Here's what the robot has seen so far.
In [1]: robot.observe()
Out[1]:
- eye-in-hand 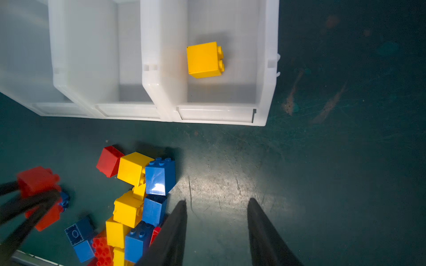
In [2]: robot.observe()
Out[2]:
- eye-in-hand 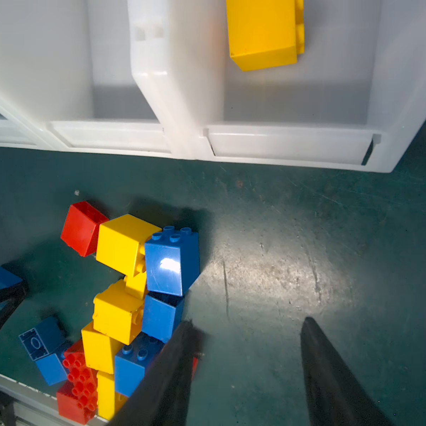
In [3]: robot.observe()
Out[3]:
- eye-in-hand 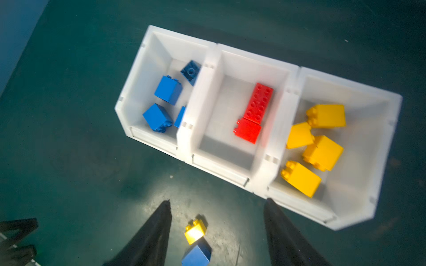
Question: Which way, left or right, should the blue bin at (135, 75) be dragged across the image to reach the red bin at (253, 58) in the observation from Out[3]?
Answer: Right

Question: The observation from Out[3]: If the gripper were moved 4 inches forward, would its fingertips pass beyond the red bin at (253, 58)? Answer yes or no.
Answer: No

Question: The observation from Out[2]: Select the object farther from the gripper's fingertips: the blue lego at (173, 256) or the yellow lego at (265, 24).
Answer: The yellow lego

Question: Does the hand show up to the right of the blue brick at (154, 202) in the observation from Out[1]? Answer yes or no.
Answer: Yes

